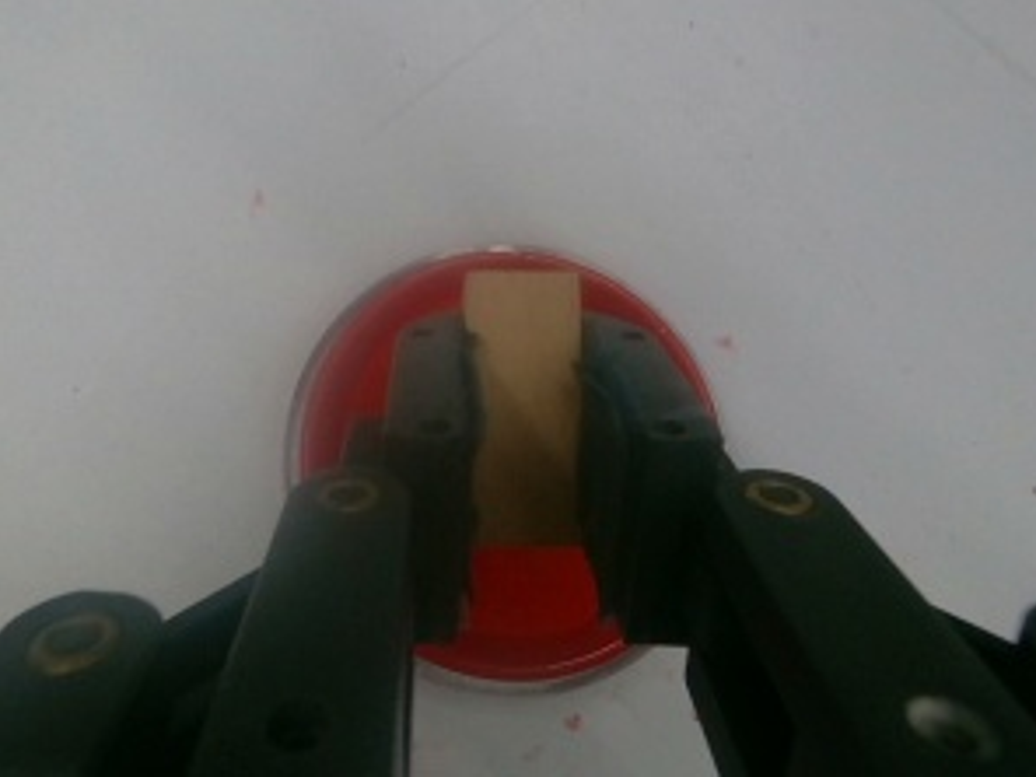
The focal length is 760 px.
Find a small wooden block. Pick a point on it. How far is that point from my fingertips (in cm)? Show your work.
Where the fingertips would meet: at (516, 415), depth ≈ 11.2 cm
Small wooden block: at (523, 306), depth ≈ 10.3 cm
Ahead = object depth - fingertip depth = 10.3 - 11.2 = -0.9 cm
Right of the fingertips ≈ 0.0 cm
Down from the fingertips ≈ -1.5 cm
Straight-line distance = sqrt(ahead^2 + right^2 + down^2) = sqrt((-0.9)^2 + 0.0^2 + (-1.5)^2) = 1.7 cm
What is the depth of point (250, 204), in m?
0.154
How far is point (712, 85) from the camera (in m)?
0.176
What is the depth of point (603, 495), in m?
0.087
